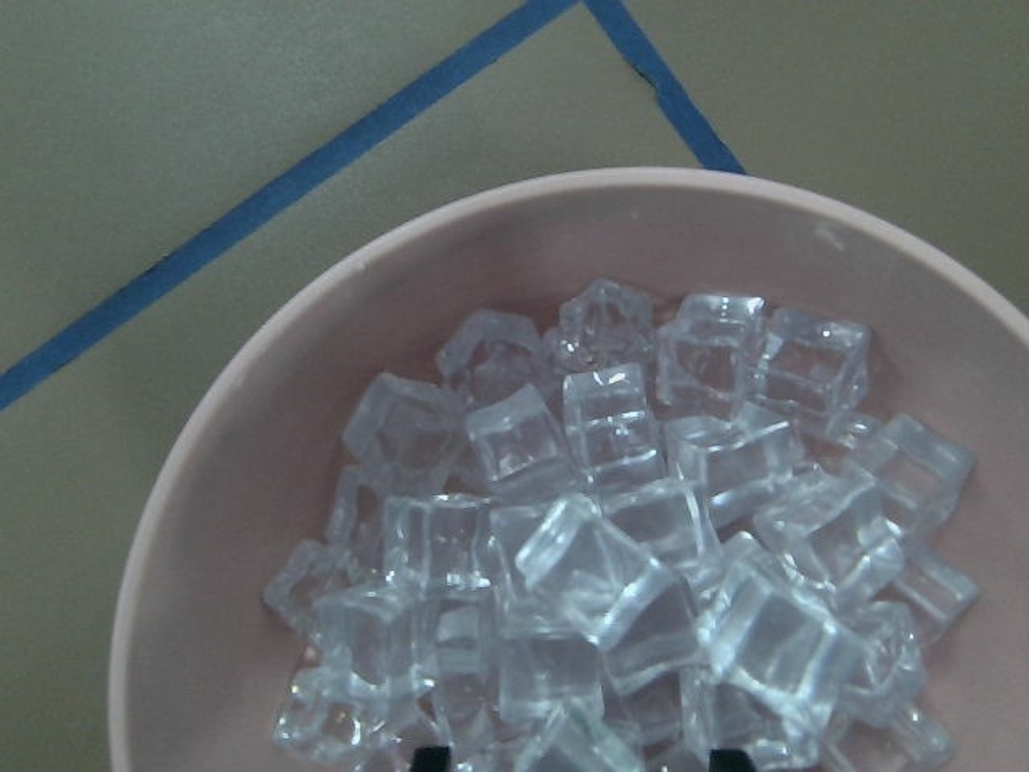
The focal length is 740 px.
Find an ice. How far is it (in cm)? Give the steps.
Position in the image: (402, 433)
Opposite edges: (377, 490), (430, 385)
Span in the image = sqrt((430 - 377)**2 + (490 - 385)**2) = 118 px
Physical span ~ 3.0 cm
Distance from the camera = focal length * physical span / span in the image = 740 * 3.0 / 118 = 18.8 cm
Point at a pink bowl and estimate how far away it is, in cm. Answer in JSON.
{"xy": [201, 660], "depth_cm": 16.2}
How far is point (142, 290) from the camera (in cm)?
24.5
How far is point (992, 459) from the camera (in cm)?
16.7
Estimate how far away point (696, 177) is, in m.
0.141
